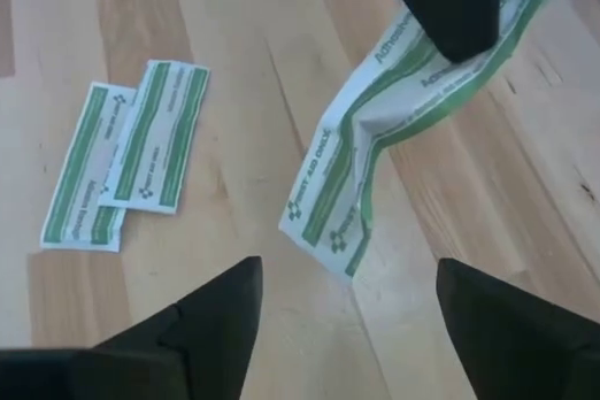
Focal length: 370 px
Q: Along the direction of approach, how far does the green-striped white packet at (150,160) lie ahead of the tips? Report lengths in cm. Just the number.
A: 8.6
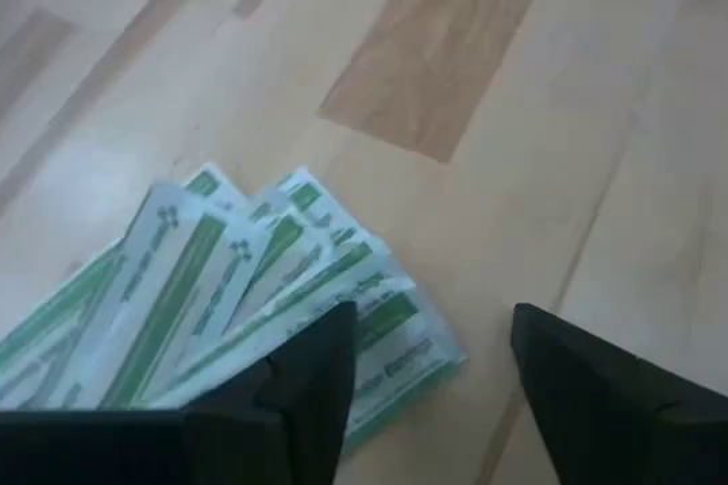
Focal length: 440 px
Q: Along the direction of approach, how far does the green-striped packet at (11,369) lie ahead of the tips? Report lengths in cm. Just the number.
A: 0.7
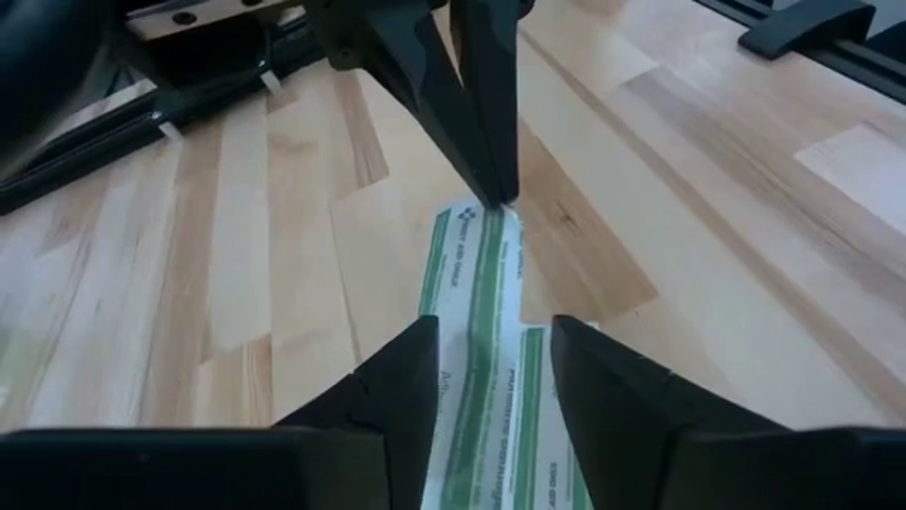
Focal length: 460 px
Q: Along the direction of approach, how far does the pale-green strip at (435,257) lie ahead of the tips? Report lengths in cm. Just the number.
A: 3.5
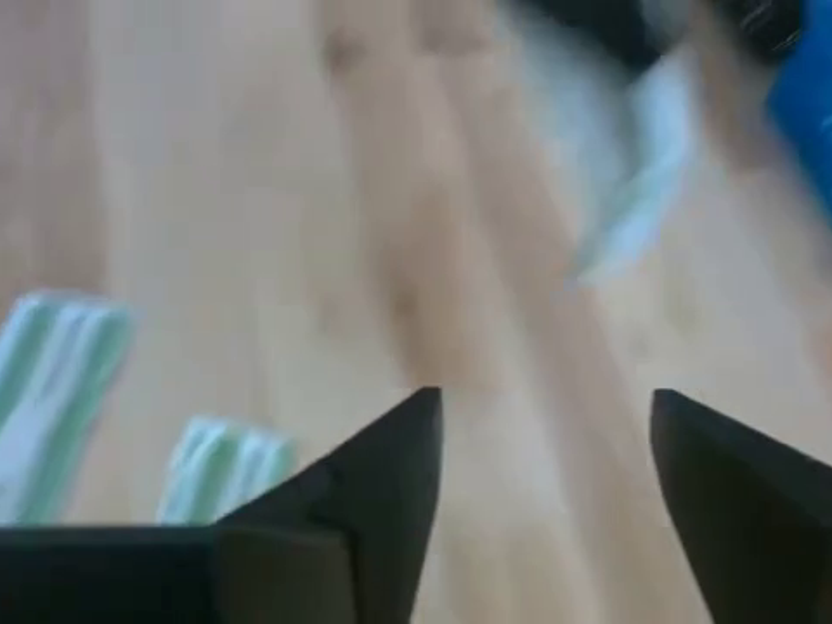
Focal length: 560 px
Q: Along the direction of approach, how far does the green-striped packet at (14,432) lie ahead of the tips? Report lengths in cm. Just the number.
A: 4.6
